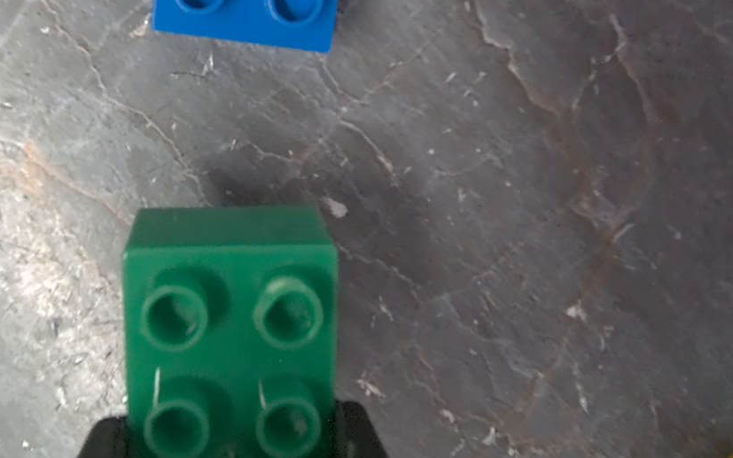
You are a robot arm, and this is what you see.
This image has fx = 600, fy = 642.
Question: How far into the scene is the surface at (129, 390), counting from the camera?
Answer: approximately 8.5 centimeters

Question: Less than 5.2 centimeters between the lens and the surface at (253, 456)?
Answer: no

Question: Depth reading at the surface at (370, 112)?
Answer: approximately 12.8 centimeters

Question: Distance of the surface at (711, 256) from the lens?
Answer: approximately 15.6 centimeters

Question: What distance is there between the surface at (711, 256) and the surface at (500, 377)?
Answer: approximately 5.1 centimeters

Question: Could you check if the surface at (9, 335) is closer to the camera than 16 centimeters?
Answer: yes

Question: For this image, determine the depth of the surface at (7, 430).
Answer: approximately 12.9 centimeters

